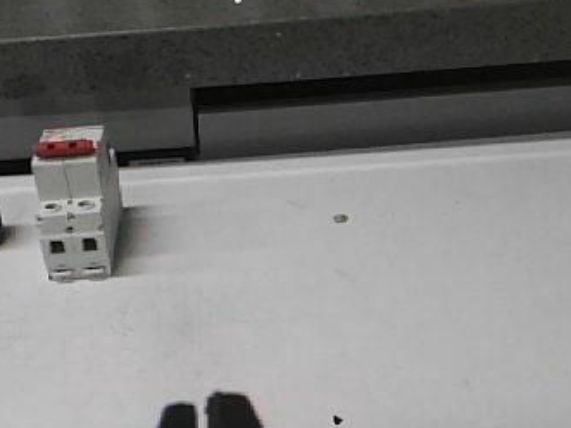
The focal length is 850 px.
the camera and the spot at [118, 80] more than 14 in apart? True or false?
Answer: True
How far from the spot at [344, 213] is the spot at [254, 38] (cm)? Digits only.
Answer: 11.9
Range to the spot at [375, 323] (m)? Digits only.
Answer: 0.411
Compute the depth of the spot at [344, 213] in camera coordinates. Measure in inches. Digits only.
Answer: 19.8
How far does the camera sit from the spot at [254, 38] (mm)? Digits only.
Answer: 518
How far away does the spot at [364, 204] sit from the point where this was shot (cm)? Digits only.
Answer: 51.1
